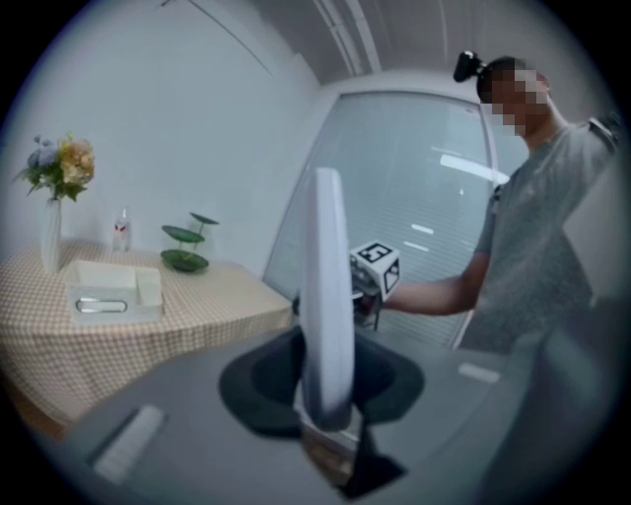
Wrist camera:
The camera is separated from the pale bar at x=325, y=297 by 7.6 cm.
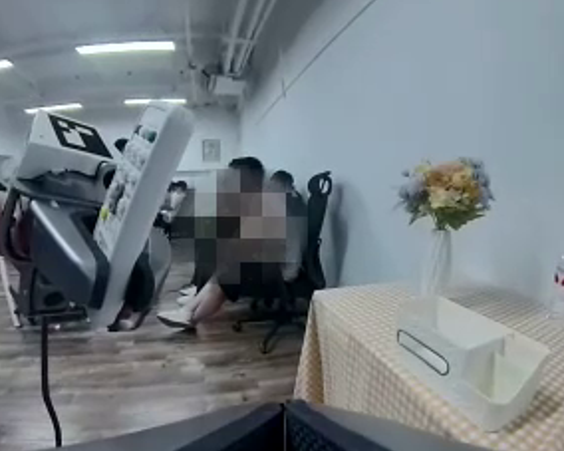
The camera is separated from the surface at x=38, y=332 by 200.5 cm.
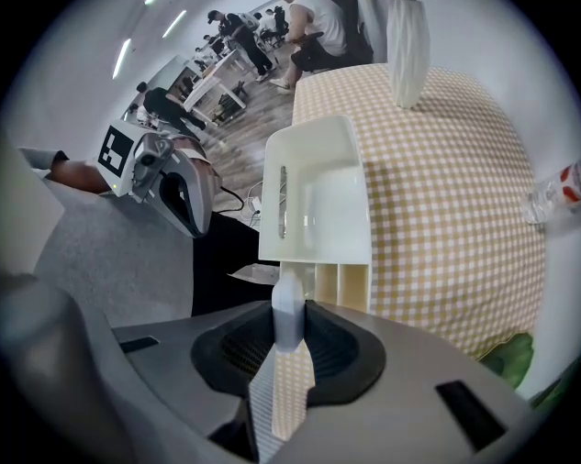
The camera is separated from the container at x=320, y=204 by 24.1 cm.
